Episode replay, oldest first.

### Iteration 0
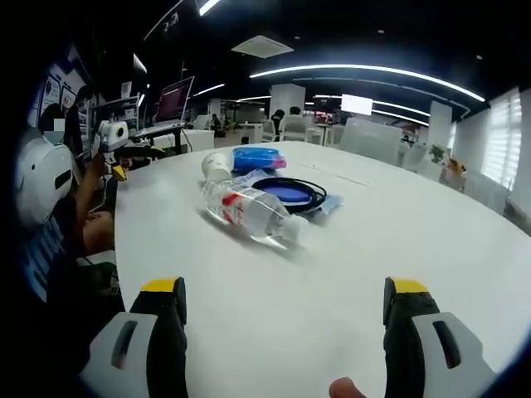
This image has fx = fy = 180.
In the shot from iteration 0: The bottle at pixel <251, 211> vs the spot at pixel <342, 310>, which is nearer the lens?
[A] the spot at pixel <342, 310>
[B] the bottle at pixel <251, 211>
A
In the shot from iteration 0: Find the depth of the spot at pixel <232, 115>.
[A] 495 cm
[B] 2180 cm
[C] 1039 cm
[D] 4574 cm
A

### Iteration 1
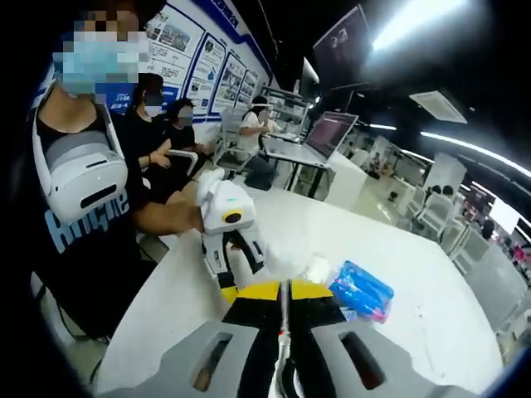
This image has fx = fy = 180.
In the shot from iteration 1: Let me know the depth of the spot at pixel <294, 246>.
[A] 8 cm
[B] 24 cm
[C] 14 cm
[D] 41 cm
D

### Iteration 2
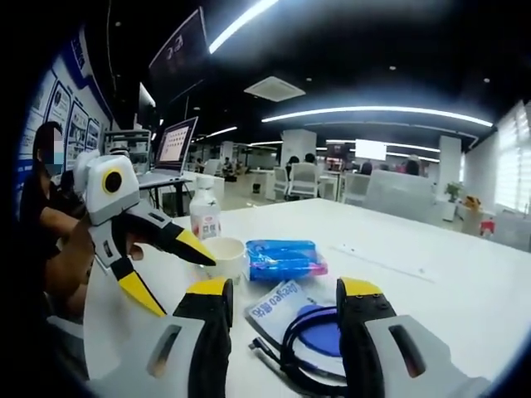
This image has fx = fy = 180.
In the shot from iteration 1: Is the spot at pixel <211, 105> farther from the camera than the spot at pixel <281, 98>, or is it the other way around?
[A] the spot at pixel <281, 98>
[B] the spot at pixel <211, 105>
A
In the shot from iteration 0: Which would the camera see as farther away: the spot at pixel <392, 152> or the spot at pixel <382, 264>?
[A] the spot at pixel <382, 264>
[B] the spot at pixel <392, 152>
B

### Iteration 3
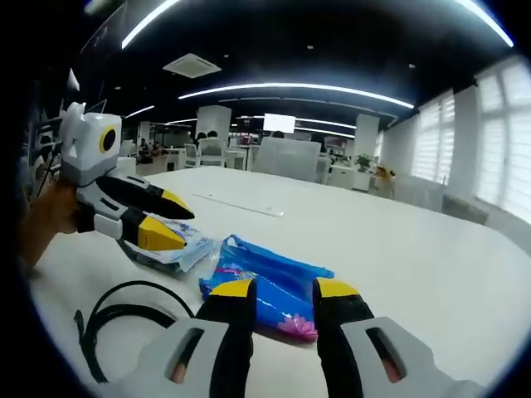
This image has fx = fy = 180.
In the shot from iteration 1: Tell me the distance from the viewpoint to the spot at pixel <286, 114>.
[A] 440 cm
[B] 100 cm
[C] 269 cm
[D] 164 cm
A
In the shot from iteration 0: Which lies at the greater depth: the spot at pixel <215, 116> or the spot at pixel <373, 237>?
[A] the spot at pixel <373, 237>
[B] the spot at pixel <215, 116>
B
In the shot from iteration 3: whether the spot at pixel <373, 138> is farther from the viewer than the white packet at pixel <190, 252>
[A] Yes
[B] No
A
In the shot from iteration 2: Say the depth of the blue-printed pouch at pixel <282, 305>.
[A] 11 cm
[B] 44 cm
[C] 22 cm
C
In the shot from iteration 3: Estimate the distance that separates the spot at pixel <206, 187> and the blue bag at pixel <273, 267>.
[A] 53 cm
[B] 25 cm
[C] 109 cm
A
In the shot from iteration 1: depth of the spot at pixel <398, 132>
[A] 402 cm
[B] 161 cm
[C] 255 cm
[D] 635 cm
A
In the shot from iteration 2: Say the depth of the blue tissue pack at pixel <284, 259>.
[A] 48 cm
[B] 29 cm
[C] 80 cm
B
